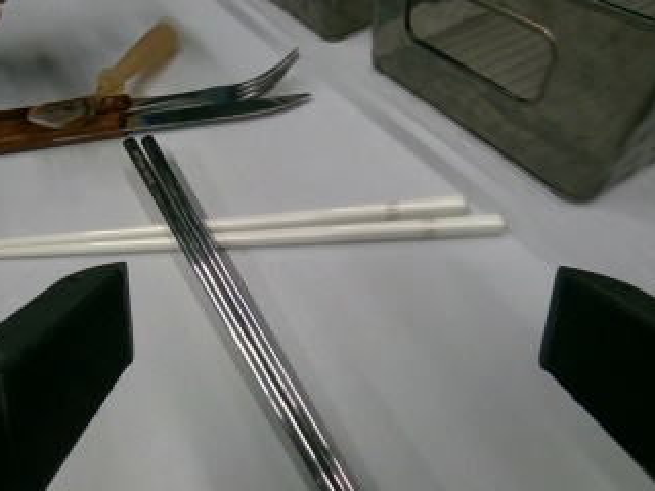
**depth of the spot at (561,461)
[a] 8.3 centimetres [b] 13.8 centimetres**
[b] 13.8 centimetres

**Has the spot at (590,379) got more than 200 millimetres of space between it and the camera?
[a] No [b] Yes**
[a] No

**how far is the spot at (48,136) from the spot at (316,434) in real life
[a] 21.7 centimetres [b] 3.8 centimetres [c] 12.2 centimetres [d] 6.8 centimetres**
[a] 21.7 centimetres

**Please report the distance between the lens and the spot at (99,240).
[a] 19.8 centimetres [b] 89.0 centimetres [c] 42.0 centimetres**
[a] 19.8 centimetres

